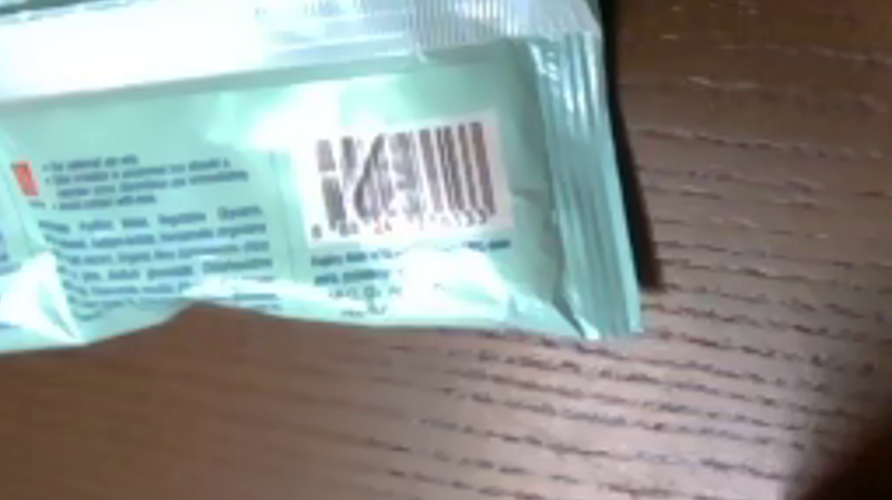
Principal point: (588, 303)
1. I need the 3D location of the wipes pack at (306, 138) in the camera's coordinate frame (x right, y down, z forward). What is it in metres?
(-0.038, -0.022, 0.153)
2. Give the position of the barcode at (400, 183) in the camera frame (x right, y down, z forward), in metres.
(-0.025, -0.016, 0.153)
